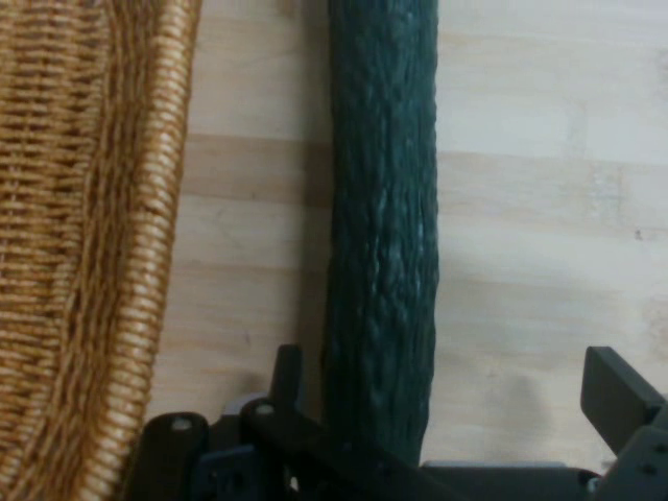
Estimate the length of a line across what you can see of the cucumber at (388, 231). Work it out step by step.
Real size ~ 3.3 cm
Edge pixels: (332, 230), (436, 232)
Apparent size = sqrt((436 - 332)**2 + (232 - 230)**2) = 104 px
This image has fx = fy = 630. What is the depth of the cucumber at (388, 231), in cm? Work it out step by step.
Depth = focal length * real size / apparent size = 630 * 3.3 / 104 = 20.0 cm
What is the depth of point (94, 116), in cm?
22.5
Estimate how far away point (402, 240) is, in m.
0.191
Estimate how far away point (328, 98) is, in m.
0.238
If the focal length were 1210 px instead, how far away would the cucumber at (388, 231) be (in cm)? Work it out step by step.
Depth = focal length * real size / apparent size = 1210 * 3.3 / 104 = 38.4 cm
